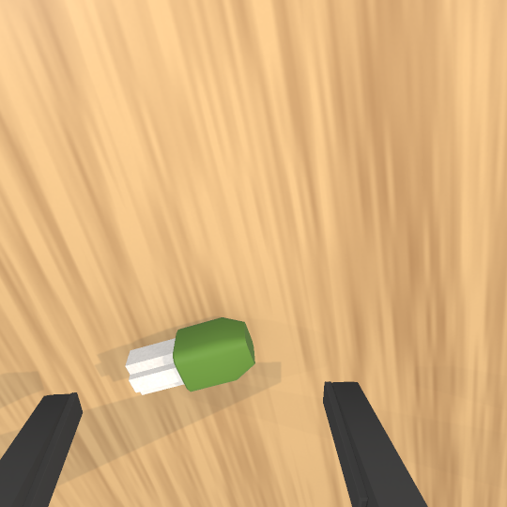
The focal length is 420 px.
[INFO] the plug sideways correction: left 0.2 centimetres
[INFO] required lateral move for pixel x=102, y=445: left
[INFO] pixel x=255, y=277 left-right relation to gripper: right
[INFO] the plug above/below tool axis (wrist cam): up 1.2 centimetres
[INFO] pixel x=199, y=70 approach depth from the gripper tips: 1.7 centimetres
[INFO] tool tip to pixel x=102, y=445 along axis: 1.6 centimetres
